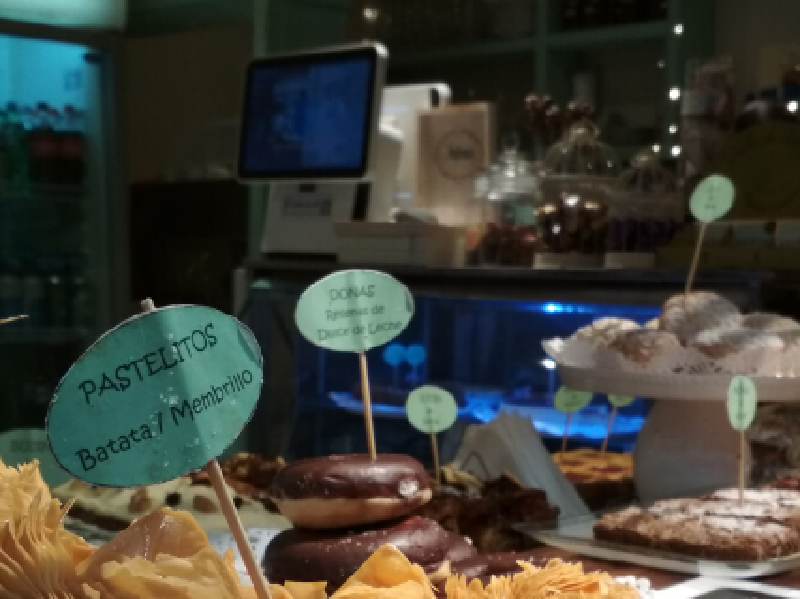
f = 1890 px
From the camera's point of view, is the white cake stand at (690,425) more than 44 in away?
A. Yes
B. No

A. Yes

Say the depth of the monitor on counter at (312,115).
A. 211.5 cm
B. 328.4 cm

B. 328.4 cm

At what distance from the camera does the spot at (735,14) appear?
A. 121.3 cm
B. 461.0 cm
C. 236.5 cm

B. 461.0 cm

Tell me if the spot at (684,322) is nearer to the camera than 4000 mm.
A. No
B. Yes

B. Yes

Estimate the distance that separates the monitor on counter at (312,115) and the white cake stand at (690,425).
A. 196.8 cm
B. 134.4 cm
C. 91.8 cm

B. 134.4 cm

